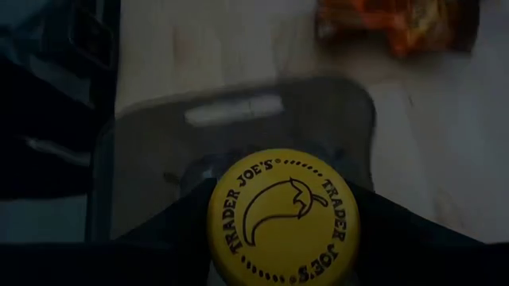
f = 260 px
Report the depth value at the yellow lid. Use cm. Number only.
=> 7.3
